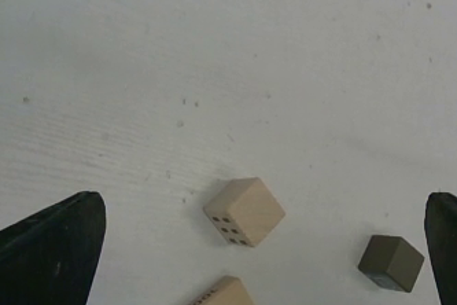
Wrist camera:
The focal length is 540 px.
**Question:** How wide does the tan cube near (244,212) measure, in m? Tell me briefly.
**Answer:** Width-wise, the tan cube near (244,212) comes in at 0.04 m.

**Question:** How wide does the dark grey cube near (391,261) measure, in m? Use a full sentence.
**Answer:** Width-wise, the dark grey cube near (391,261) comes in at 0.04 m.

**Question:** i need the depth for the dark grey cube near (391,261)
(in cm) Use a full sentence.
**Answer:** The distance from the camera to the dark grey cube near (391,261) is 36 cm.

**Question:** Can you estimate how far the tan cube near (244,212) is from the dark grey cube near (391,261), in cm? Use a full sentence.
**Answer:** The Euclidean distance from the dark grey cube near (391,261) to the tan cube near (244,212) measures 12 cm.

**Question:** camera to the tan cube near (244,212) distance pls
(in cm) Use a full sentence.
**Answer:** Relative to the camera, the tan cube near (244,212) sits at a depth of 30 cm.

